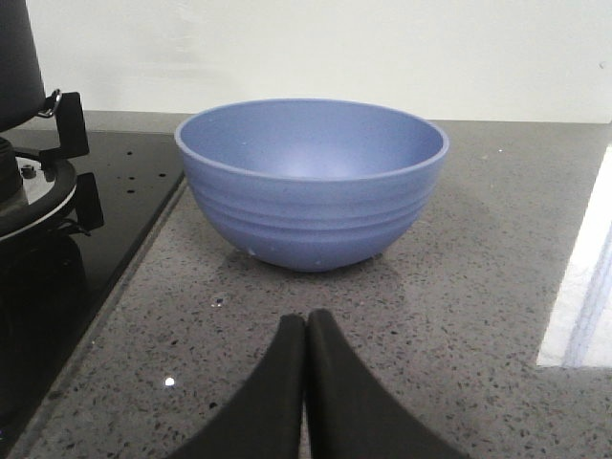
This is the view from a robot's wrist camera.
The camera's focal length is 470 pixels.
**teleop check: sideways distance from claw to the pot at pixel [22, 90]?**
16.7 centimetres left.

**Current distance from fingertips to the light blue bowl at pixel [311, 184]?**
About 9.2 centimetres.

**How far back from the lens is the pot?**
About 27.8 centimetres.

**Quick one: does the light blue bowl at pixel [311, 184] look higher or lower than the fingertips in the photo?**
Higher.

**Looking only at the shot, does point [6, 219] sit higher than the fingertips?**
Yes.

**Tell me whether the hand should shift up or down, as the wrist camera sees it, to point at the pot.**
Up.

